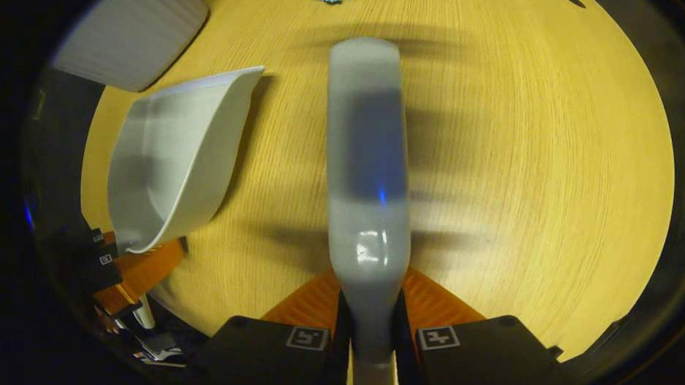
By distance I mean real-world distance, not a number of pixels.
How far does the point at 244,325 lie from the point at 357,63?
0.403 ft

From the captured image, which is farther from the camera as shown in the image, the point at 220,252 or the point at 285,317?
the point at 220,252

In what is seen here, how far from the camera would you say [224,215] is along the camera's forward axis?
0.178 meters

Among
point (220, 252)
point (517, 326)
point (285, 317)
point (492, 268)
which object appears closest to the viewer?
point (517, 326)

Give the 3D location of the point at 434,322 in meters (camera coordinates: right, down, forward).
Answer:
(0.036, 0.061, 0.076)

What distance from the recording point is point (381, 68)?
0.252ft

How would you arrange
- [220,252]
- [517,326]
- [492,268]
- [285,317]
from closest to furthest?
[517,326] < [285,317] < [492,268] < [220,252]

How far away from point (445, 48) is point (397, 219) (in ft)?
0.515

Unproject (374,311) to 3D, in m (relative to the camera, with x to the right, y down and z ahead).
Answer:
(0.013, 0.061, 0.091)

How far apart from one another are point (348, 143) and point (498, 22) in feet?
0.682

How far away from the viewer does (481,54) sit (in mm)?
127

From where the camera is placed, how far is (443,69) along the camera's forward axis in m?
0.136

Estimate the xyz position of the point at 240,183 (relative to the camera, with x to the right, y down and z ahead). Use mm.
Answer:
(-80, -7, 171)

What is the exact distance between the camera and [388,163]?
0.078 m

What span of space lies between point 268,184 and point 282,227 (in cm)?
3.7

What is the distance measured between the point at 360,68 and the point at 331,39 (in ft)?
0.400

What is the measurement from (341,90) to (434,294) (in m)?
0.111

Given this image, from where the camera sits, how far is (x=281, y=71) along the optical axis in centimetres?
16.7

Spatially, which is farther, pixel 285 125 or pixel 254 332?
pixel 285 125

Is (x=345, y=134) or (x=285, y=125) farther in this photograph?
(x=285, y=125)

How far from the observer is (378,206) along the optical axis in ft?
0.260

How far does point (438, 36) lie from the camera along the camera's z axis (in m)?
0.135

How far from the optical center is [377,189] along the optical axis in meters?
0.079
